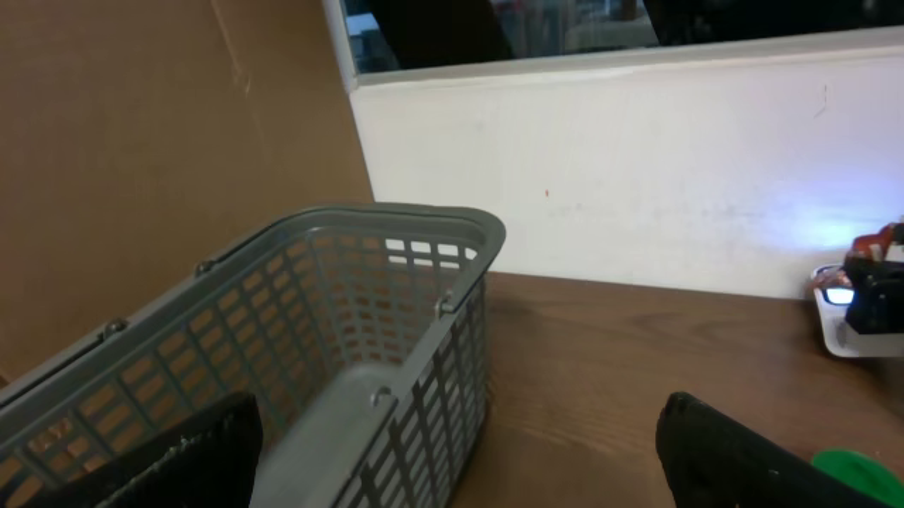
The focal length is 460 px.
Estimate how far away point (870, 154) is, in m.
0.584
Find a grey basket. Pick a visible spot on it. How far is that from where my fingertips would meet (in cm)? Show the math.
Where the fingertips would meet: at (450, 416), depth ≈ 9.5 cm
Grey basket: at (325, 319), depth ≈ 61.1 cm
Ahead = object depth - fingertip depth = 61.1 - 9.5 = 51.6 cm
Right of the fingertips ≈ -17.2 cm
Down from the fingertips ≈ 5.3 cm
Straight-line distance = sqrt(ahead^2 + right^2 + down^2) = sqrt(51.6^2 + (-17.2)^2 + 5.3^2) = 54.6 cm
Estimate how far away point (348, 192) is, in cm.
82.1
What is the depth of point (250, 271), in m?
0.508
